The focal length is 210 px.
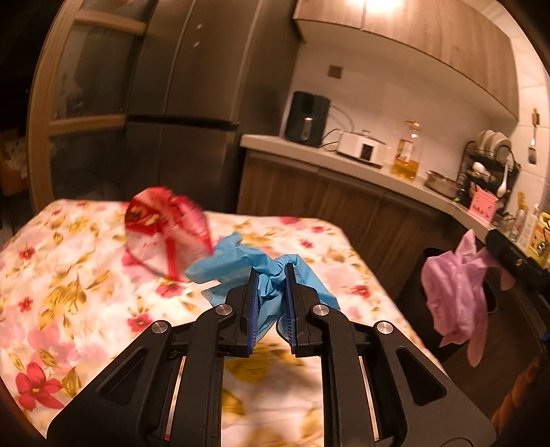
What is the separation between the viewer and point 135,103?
807 millimetres

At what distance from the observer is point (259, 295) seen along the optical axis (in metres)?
0.100

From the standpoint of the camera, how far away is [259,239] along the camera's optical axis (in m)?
0.415

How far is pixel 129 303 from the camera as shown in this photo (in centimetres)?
18.7

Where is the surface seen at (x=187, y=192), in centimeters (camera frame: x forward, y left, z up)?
(87.3, 37.8, 11.8)

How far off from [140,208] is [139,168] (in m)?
0.883

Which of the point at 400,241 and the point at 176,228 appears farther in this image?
the point at 400,241

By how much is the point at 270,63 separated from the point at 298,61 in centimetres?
48.8

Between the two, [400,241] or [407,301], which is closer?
[407,301]

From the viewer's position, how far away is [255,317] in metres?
0.085

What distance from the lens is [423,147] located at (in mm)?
1067

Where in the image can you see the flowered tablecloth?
(69, 275)

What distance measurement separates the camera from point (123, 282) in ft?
0.686

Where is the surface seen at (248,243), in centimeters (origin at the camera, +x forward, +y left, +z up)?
(38.1, 4.5, -4.4)

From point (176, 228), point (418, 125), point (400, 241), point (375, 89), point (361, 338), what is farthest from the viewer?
point (375, 89)

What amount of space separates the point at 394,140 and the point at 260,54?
3.176 feet

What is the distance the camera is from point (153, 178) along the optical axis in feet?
2.987

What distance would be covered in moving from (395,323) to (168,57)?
1.204 metres
